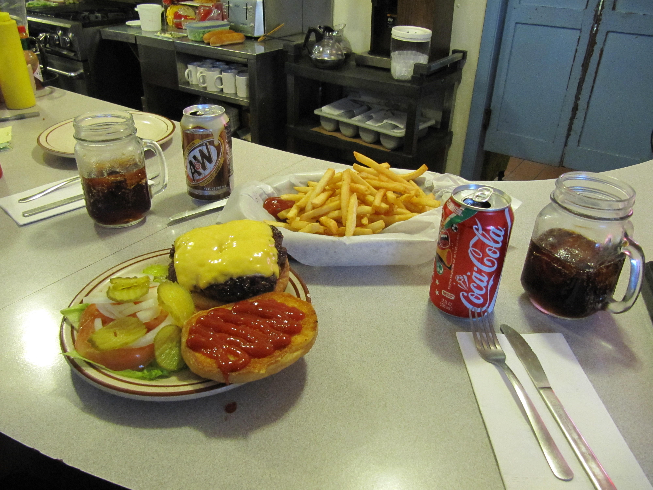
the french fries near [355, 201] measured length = 19 centimeters
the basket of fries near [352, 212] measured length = 24 centimeters
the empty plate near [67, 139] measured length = 21 centimeters
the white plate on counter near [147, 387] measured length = 20 centimeters
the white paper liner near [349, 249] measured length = 31 centimeters
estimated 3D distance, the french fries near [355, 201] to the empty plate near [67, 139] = 50 centimeters
